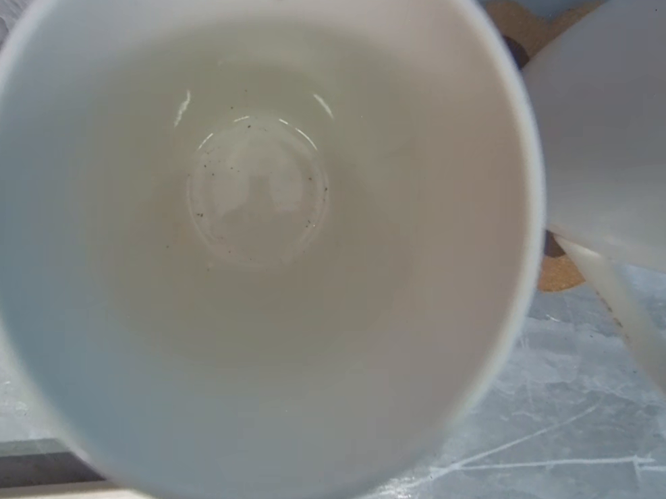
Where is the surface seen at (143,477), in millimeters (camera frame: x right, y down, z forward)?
(-27, 29, 65)

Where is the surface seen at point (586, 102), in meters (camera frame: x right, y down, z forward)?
(0.064, -0.036, 0.124)

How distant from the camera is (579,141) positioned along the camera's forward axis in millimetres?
129

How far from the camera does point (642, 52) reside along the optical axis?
0.107 metres

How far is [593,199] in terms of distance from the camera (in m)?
0.134

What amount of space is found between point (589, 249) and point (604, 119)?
0.070m

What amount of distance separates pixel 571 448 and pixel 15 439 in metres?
0.237

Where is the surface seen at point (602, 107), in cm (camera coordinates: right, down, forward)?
(6.5, -3.3, 11.9)

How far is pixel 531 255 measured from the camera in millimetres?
70

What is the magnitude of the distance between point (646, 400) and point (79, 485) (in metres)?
0.245

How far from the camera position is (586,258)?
0.583ft

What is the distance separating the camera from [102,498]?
0.188m

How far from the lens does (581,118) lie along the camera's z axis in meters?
0.126

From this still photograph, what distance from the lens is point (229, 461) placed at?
74 millimetres

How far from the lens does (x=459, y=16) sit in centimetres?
6.5

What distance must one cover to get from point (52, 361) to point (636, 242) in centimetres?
13.7
